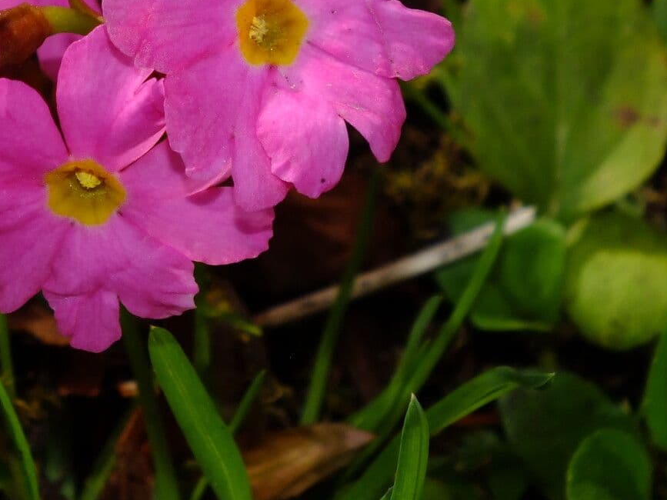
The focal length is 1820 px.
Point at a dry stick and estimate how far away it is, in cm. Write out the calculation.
Location: (395, 270)
Endpoints: (258, 325), (535, 215)
Size in the image = √((535 − 258)² + (325 − 215)²) = 298 px
Physical size ≈ 2.8 cm
Distance from the camera = focal length × physical size / size in the image = 1820 × 2.8 / 298 = 17.1 cm
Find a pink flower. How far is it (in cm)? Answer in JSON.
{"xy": [78, 199], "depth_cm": 13.7}
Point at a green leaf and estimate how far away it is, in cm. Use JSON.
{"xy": [561, 74], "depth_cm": 17.8}
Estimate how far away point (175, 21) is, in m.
0.13
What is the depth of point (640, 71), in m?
0.18
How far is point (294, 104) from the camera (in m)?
0.13
